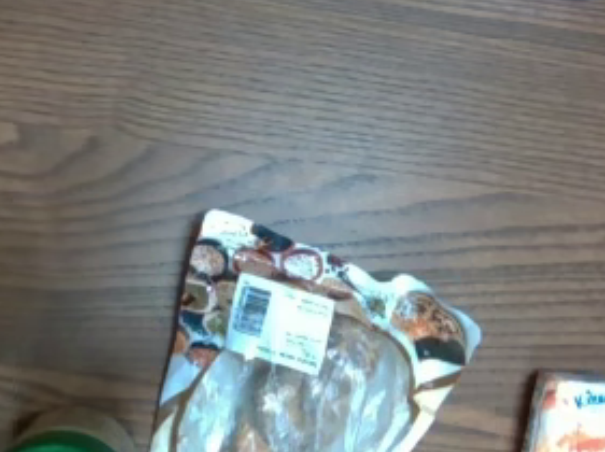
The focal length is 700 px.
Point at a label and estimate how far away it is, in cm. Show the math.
Pixel: (278, 315)
Endpoints: (231, 312), (327, 336)
Apparent size = √((327 − 231)² + (336 − 312)²) = 99 px
Actual size ≈ 4.8 cm
Depth = focal length × actual size / apparent size = 700 × 4.8 / 99 = 33.9 cm
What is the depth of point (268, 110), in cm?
36.7
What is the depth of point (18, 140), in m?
0.355
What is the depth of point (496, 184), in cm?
38.2
